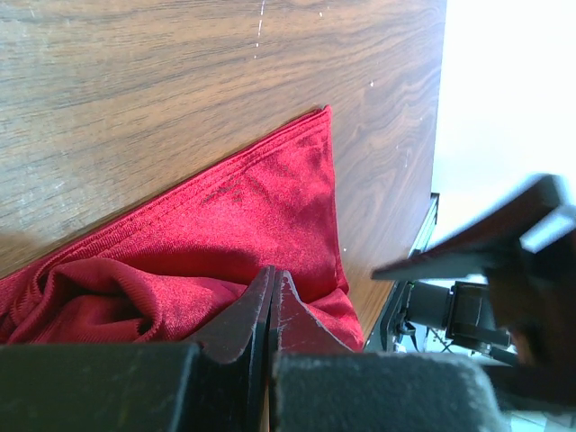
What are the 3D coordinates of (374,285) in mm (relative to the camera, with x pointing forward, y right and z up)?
(406, 94, -77)

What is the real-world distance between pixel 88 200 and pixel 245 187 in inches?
2.84

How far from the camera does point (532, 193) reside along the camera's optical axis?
6.87 inches

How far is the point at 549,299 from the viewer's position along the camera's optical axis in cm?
17.5

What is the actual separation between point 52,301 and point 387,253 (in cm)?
39.0

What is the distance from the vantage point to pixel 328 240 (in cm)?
25.0

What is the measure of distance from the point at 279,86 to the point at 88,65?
98mm

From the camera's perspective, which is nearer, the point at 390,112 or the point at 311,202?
the point at 311,202

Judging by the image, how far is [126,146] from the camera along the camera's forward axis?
10.8 centimetres

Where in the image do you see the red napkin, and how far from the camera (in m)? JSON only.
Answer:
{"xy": [251, 206], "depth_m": 0.168}

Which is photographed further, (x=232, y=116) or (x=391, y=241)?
(x=391, y=241)

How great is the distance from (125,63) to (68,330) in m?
0.08

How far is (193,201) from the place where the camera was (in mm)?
134

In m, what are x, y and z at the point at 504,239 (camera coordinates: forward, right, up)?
(0.192, 0.116, -0.012)

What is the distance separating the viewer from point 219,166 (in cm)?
14.5

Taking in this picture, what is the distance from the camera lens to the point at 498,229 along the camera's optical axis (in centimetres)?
19.0

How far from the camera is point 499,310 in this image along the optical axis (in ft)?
0.70

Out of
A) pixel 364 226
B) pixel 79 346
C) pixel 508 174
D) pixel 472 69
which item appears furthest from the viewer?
pixel 508 174
